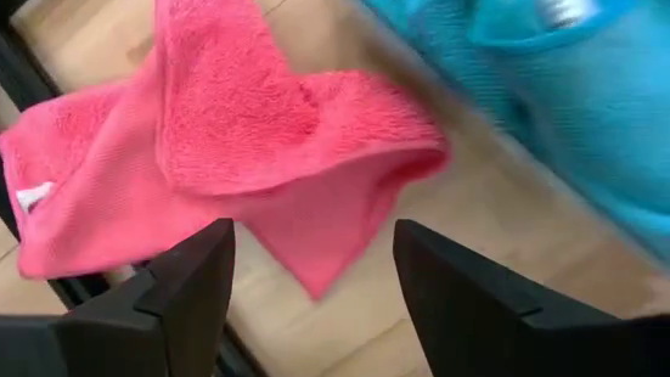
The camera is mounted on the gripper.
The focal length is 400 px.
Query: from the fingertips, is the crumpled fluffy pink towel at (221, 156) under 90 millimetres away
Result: no
